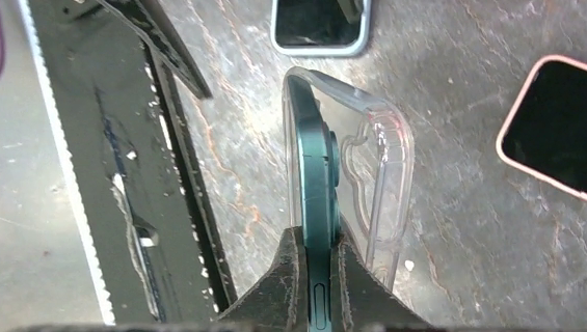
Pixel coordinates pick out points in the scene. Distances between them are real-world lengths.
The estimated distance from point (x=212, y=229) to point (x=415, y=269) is 0.179 metres.
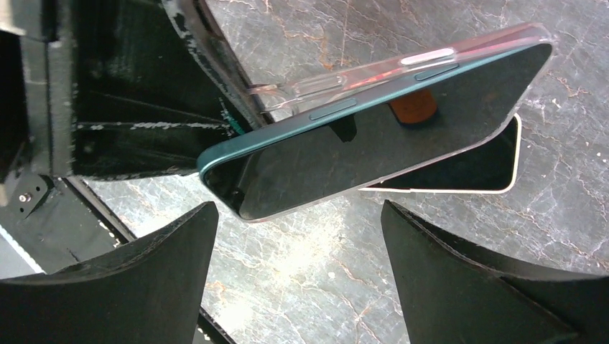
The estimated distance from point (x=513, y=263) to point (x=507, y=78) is 0.074 metres.
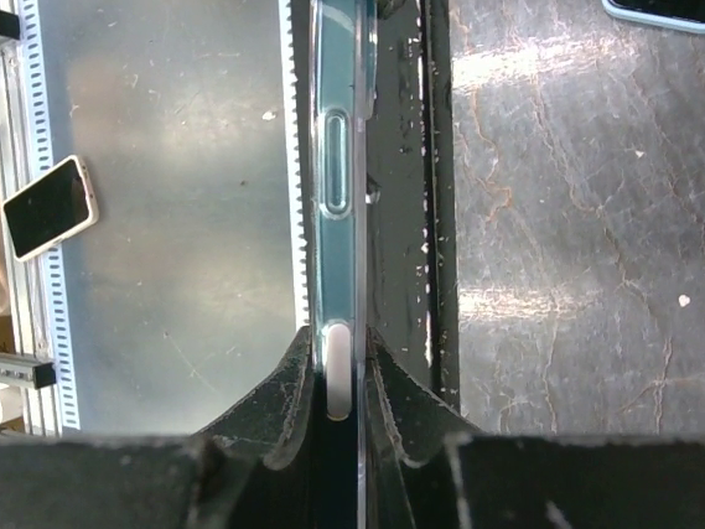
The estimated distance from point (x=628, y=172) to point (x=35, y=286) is 0.676 metres.
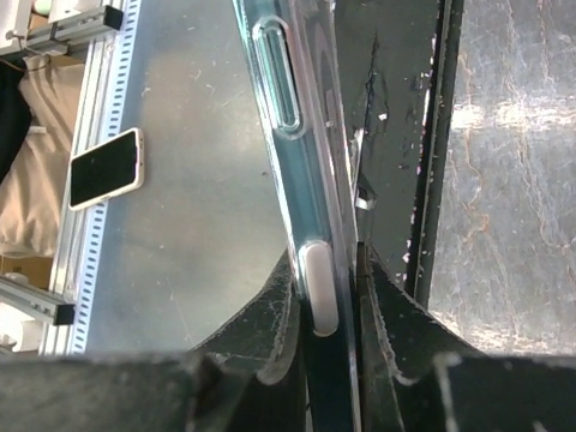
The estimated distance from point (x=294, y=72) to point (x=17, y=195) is 1.092 metres.
